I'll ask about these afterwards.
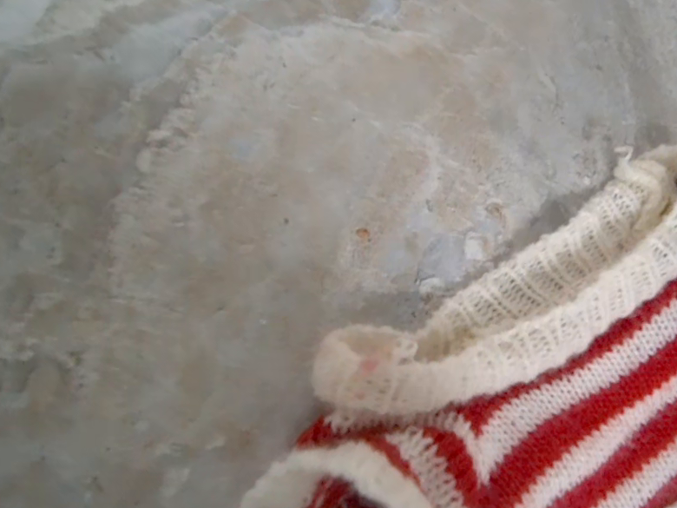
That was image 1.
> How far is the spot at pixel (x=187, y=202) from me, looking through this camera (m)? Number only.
0.129
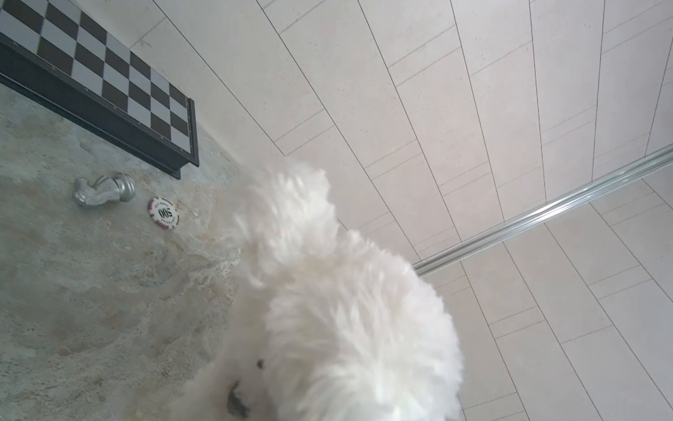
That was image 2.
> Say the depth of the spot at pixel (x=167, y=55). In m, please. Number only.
0.546
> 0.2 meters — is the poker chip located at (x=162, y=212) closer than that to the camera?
no
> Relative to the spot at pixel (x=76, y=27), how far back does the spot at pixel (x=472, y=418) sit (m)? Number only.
0.296
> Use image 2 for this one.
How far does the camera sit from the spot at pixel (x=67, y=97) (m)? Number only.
0.362
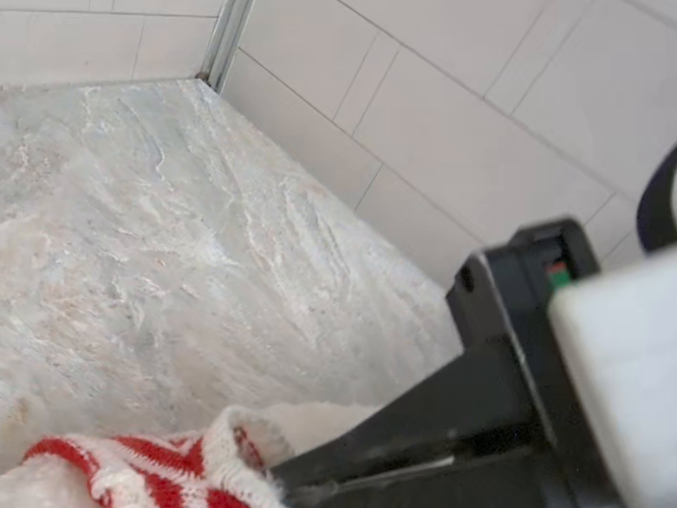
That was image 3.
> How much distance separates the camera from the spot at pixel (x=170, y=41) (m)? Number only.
0.878
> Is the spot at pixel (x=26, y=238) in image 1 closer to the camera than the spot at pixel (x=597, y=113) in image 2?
yes
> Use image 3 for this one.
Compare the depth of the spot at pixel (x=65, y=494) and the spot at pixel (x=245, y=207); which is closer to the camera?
spot at pixel (x=65, y=494)
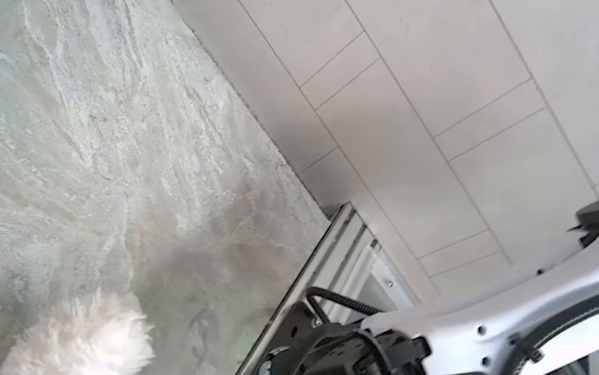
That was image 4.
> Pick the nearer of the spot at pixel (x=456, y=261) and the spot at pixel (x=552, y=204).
spot at pixel (x=552, y=204)
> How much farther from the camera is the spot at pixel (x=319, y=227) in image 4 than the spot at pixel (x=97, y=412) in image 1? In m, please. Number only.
0.559
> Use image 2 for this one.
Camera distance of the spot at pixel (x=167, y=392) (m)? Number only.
0.323
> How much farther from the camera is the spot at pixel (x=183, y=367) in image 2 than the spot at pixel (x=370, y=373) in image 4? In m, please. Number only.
0.081
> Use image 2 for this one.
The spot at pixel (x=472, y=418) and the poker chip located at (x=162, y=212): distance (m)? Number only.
0.749
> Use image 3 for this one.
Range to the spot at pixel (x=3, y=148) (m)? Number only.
0.563
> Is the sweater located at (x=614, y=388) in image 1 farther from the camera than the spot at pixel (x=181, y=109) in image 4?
no
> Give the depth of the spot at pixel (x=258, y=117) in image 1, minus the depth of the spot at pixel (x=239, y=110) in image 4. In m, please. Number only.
-0.521
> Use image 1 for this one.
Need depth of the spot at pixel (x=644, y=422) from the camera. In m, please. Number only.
0.139
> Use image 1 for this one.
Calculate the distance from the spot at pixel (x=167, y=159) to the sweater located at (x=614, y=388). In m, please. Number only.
0.117
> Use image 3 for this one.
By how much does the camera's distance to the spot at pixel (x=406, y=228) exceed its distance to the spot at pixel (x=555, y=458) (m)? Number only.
0.722
